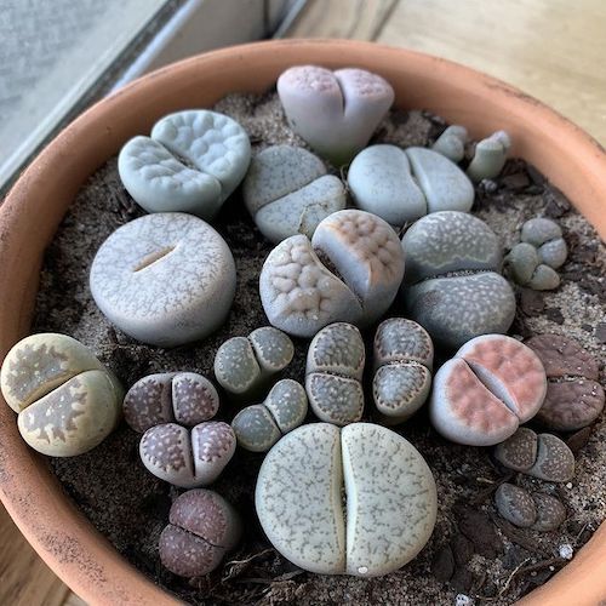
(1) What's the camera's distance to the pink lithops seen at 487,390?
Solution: approximately 231 millimeters
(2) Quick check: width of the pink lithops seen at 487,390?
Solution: approximately 25 millimeters
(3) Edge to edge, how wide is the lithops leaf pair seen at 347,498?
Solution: approximately 35 millimeters
